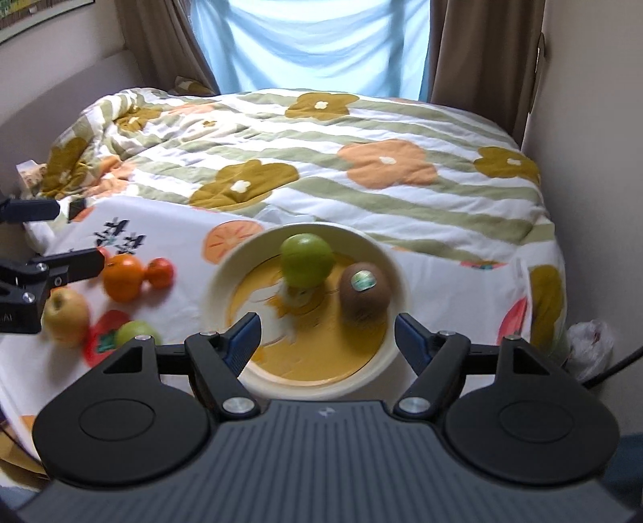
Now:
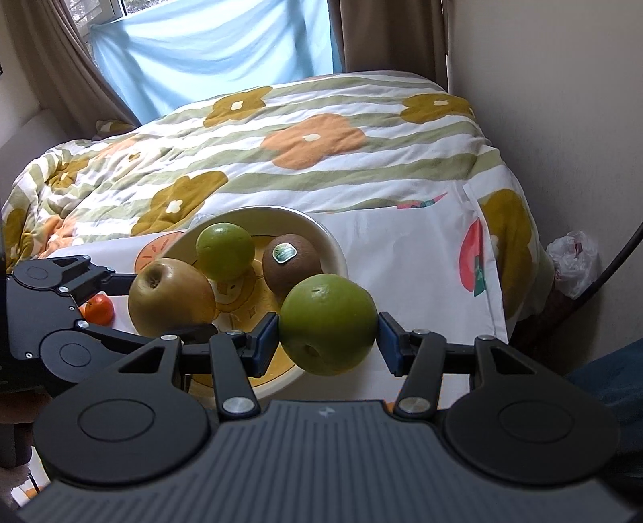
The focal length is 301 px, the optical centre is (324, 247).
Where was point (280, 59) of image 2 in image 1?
[371, 71]
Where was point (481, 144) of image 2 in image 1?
[540, 214]
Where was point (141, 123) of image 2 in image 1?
[221, 92]
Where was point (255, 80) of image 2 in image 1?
[342, 84]
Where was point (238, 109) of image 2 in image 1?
[322, 109]
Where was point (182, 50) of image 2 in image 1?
[278, 34]
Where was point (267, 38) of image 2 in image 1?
[364, 47]
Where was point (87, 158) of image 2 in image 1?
[160, 110]
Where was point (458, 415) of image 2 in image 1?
on the gripper
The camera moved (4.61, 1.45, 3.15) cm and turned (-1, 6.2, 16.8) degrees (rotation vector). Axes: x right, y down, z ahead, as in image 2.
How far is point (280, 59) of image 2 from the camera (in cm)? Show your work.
In image 1: (371, 71)
Lens distortion: too large to triangulate
Estimated depth ≈ 129.8 cm
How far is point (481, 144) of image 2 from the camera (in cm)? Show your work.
In image 1: (540, 214)
Lens distortion: too large to triangulate
Estimated depth ≈ 63.6 cm
